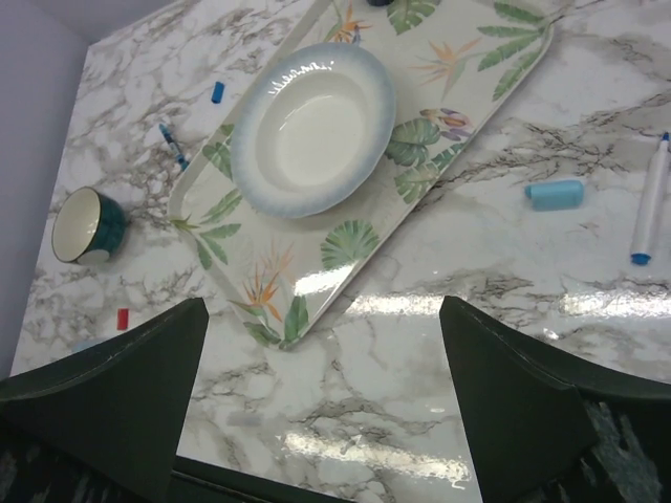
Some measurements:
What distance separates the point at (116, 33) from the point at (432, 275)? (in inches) 31.5 inches
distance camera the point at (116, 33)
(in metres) 0.797 metres
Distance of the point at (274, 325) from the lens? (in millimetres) 464 millimetres
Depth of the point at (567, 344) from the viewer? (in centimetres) 33.3 centimetres
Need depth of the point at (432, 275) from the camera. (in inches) 15.7 inches
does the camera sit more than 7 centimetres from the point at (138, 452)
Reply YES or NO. YES
